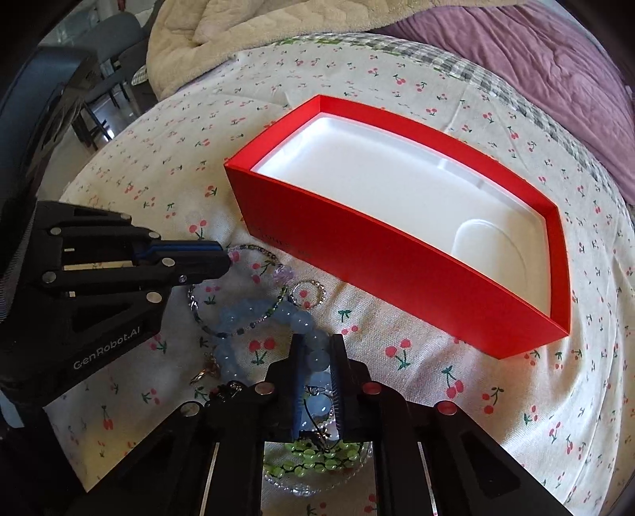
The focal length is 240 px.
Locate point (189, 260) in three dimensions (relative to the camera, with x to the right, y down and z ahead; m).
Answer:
(-0.067, -0.010, 0.115)

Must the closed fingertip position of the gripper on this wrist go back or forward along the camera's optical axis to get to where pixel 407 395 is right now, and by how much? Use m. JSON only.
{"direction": "back", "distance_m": 0.021}

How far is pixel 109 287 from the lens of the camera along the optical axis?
71mm

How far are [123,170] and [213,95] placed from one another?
15.9 cm

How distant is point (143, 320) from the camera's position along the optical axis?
0.242 feet

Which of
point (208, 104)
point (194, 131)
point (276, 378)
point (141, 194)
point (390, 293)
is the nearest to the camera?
point (276, 378)

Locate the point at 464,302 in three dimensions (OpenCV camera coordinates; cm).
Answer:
(6.2, 1.0, 9.0)

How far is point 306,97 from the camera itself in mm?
203

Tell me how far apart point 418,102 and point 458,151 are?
169mm

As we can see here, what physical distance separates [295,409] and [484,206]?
14.2cm

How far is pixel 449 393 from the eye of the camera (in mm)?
106

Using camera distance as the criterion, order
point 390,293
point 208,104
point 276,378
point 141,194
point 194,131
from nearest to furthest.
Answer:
point 276,378, point 390,293, point 141,194, point 194,131, point 208,104

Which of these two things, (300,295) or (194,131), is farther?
(194,131)

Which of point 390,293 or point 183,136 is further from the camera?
point 183,136

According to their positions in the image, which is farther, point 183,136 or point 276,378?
point 183,136

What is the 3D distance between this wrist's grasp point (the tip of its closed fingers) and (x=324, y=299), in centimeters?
2.6

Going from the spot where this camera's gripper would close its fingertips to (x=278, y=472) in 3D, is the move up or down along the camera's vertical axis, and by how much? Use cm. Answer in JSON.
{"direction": "down", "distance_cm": 5.9}

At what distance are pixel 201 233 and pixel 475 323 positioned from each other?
0.167m

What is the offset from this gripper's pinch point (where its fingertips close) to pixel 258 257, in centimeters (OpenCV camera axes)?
(-3.6, -4.9, 1.2)

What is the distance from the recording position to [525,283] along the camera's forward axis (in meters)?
0.095

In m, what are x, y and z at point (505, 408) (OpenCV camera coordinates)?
(0.101, 0.070, 0.090)

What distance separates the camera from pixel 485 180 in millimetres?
116

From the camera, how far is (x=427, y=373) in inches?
4.40

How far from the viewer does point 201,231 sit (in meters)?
0.147

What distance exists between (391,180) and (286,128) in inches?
2.62

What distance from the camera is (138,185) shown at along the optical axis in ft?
0.576

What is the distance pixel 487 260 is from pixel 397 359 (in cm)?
6.9
